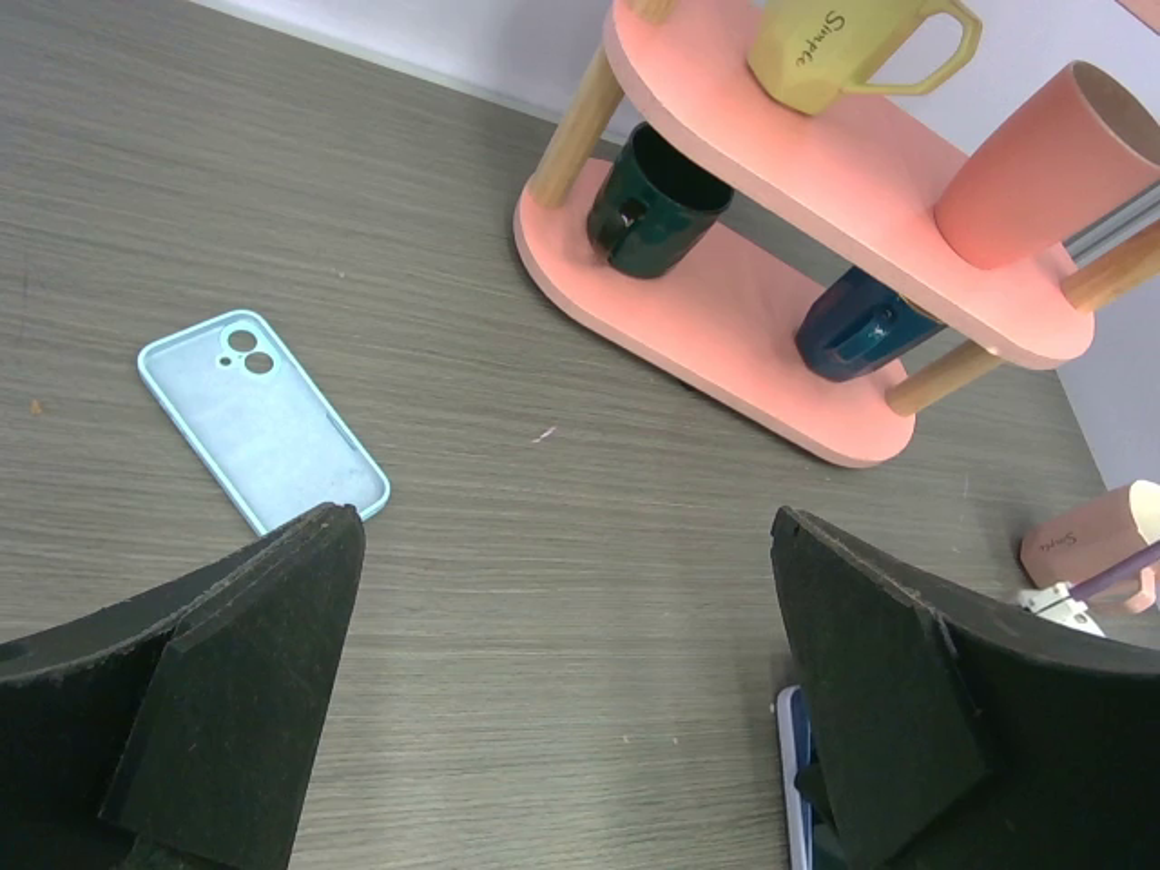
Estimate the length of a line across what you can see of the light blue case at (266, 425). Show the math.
Real span ≈ 7.7 cm
Edges: (209, 469), (316, 388)
Apparent span = √((316 - 209)² + (469 - 388)²) = 134 px
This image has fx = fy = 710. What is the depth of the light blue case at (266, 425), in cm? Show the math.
Distance from the camera = focal length · real span / apparent span = 710 · 7.7 / 134 = 40.8 cm
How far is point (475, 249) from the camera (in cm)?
54.1
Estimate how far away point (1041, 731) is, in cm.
6.5
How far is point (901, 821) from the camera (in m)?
0.09
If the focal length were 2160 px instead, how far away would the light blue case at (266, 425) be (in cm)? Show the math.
Distance from the camera = focal length · real span / apparent span = 2160 · 7.7 / 134 = 124.1 cm
